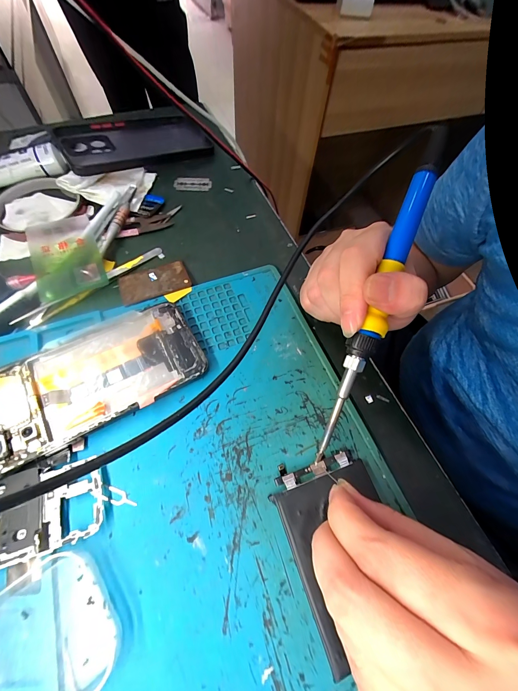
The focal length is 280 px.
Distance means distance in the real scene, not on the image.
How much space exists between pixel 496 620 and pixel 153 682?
0.16 meters

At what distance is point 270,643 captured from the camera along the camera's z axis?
151mm

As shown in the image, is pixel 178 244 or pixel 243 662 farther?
pixel 178 244

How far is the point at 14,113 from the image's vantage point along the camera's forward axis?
2.577ft

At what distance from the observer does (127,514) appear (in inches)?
6.86

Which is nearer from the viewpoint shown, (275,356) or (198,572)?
(198,572)

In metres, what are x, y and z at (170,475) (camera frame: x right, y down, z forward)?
(-0.058, 0.085, 0.185)

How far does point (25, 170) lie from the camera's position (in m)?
0.30

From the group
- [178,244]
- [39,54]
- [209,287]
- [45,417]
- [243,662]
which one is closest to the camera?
[243,662]

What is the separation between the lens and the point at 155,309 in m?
0.23

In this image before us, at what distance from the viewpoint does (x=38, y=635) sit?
0.14 metres

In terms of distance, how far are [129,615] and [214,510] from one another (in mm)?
65

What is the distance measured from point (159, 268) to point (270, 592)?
0.26 metres

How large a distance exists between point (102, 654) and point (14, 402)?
15.3 centimetres

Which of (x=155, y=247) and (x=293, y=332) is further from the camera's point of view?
(x=155, y=247)

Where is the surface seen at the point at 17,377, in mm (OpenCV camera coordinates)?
(-170, 22, 198)

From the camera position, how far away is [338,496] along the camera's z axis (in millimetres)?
145

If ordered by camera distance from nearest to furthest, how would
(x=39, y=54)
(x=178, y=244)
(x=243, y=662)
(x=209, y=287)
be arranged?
(x=243, y=662)
(x=209, y=287)
(x=178, y=244)
(x=39, y=54)

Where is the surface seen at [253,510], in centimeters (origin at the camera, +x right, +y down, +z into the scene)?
(-0.4, 10.4, 17.8)

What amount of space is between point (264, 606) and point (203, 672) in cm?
4.1

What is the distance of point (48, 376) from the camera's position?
203mm

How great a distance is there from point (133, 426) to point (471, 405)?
0.34 meters

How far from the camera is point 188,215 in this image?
30.1 cm
